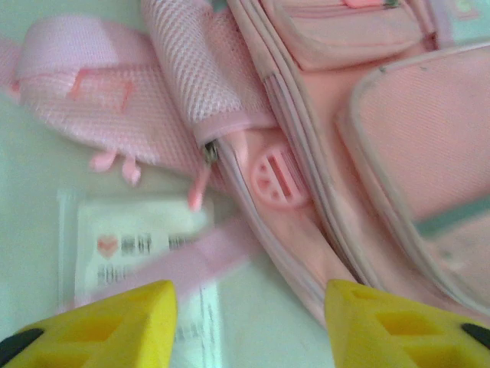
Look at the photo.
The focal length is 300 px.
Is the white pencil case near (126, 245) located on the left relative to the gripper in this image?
yes
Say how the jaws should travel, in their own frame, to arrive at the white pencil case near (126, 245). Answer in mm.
left 65 mm, down 29 mm, forward 58 mm
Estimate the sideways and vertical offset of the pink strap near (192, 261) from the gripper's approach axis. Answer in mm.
left 32 mm, down 43 mm
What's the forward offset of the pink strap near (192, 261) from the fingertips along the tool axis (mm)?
approx. 63 mm
